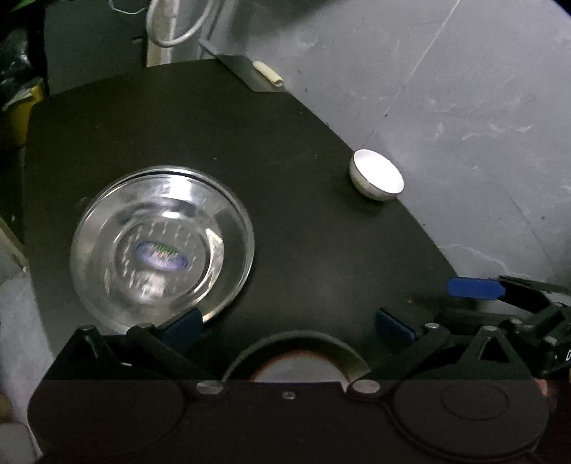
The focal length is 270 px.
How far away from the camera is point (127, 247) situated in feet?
0.744

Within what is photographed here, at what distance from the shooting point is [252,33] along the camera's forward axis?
46.1 cm

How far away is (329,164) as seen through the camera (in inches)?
15.39

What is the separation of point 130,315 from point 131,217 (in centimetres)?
10.4

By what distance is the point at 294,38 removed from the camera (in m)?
0.395

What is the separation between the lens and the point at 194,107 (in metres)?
0.370

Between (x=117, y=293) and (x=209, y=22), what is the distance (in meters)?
0.748

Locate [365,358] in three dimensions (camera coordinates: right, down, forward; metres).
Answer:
(0.081, 0.121, 0.257)

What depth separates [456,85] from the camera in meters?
0.245

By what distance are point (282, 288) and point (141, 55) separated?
1121 millimetres

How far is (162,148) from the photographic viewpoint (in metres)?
0.311

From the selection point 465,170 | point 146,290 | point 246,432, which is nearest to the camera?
point 246,432

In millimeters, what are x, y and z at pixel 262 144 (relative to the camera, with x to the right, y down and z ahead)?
(-39, -147, 368)

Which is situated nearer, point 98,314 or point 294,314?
point 98,314

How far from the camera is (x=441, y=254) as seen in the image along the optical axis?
14.73 inches

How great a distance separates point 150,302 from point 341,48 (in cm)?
44.7

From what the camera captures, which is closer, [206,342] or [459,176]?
[206,342]
